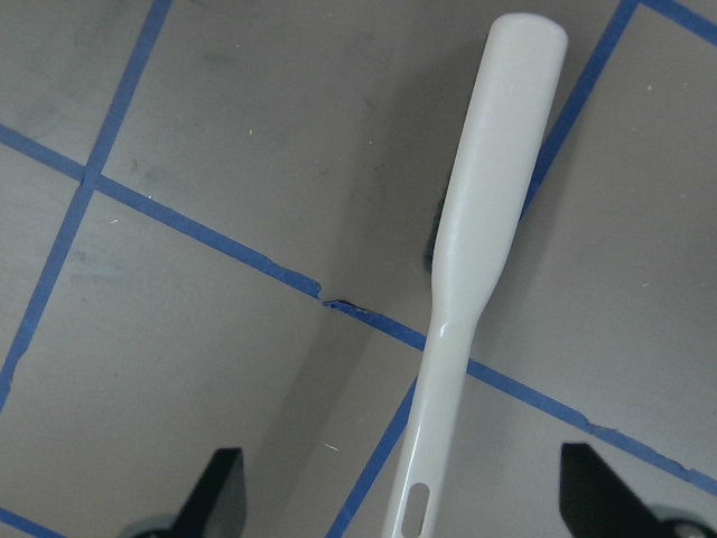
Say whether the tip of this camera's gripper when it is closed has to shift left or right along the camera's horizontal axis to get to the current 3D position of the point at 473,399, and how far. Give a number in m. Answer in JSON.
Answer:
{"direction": "right", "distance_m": 0.059}

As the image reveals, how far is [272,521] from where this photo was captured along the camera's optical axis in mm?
350

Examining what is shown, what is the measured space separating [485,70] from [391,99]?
0.065m

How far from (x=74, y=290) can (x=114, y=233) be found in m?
0.046

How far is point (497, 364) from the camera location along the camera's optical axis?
329 mm

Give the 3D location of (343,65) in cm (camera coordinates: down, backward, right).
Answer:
(-11.6, -29.9, -1.3)

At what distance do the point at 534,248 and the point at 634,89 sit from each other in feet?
0.351

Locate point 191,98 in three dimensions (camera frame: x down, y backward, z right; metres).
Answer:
(-0.098, -0.303, -0.102)

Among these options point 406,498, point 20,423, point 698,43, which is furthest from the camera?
point 20,423

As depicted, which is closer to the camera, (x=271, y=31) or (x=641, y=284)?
(x=271, y=31)

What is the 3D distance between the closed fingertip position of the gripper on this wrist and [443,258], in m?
0.127

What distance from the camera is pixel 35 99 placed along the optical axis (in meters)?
0.304

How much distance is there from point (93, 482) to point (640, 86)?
426 millimetres

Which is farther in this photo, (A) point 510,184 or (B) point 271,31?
(B) point 271,31

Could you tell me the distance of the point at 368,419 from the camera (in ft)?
1.103

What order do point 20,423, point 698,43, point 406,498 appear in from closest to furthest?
point 406,498 < point 698,43 < point 20,423

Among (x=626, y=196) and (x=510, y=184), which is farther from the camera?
(x=626, y=196)

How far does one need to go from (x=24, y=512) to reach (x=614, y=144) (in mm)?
452

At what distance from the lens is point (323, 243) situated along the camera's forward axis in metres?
0.317

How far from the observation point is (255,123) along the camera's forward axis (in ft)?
1.002

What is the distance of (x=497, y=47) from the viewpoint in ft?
0.819

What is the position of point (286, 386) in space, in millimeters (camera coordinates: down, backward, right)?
(78, -333, -51)

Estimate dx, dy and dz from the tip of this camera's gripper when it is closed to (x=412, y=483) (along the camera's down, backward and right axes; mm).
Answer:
(48, -96, 13)

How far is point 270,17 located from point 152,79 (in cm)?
7.7

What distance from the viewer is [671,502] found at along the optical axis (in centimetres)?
34.3

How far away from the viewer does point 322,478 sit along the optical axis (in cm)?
34.4

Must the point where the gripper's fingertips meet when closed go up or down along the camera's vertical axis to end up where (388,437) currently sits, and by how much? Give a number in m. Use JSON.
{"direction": "down", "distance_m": 0.053}
